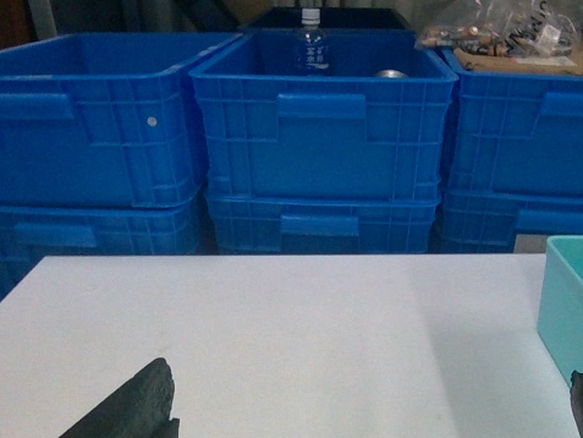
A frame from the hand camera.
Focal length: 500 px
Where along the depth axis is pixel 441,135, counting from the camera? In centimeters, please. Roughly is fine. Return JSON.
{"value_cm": 59}
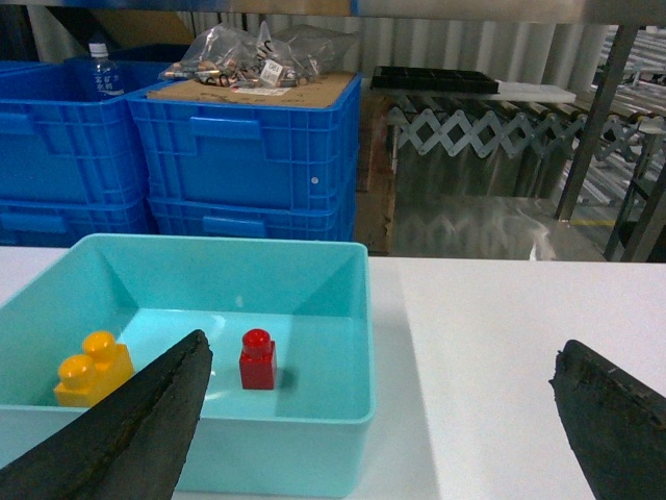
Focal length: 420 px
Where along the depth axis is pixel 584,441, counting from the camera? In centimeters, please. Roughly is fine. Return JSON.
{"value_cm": 9}
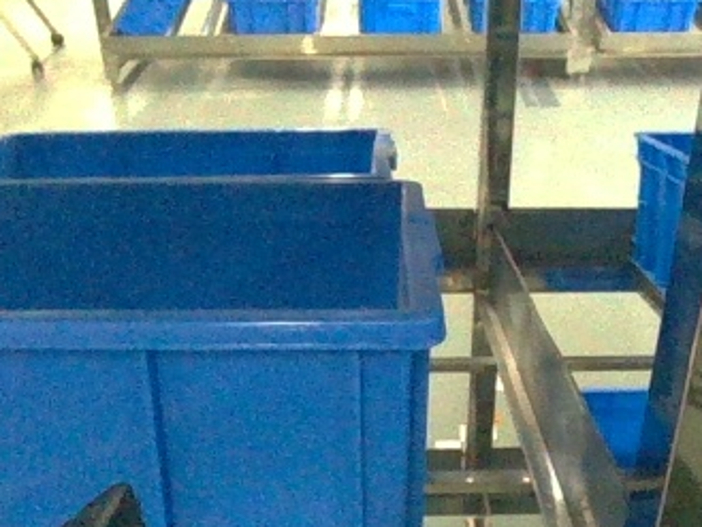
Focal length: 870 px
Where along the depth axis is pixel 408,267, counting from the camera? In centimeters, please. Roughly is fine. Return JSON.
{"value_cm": 46}
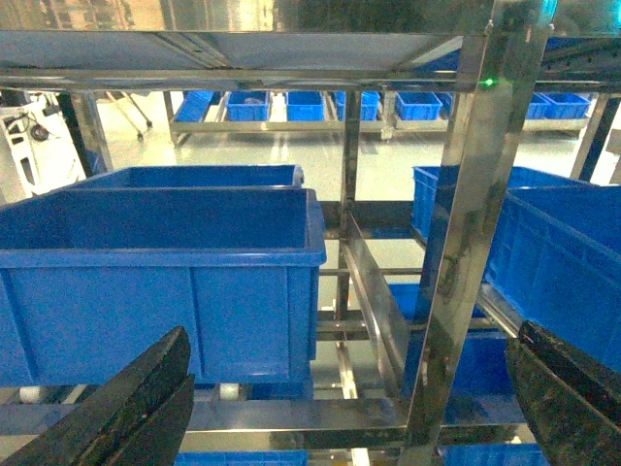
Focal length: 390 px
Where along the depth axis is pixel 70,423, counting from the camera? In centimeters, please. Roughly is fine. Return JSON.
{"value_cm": 7}
